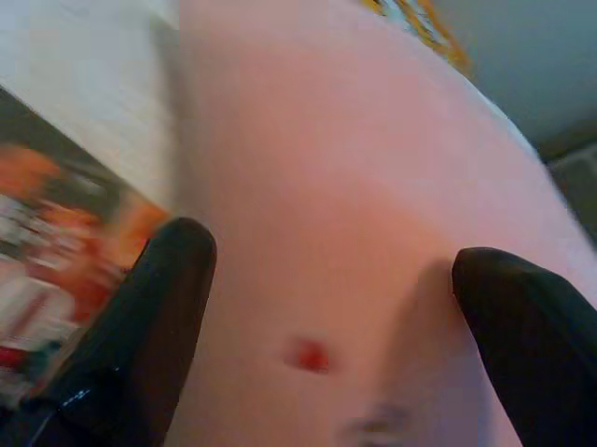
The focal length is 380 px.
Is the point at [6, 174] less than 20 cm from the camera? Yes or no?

yes

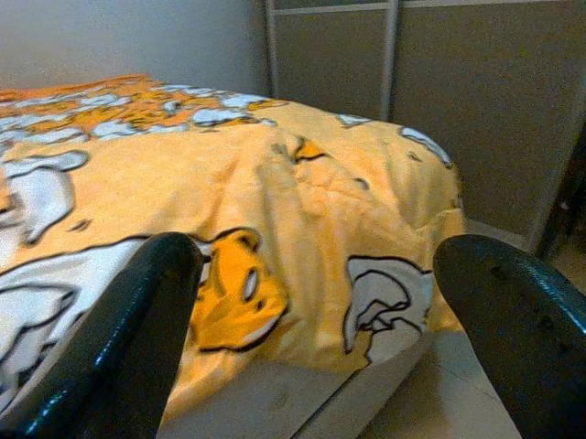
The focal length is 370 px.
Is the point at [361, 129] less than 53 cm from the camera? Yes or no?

no

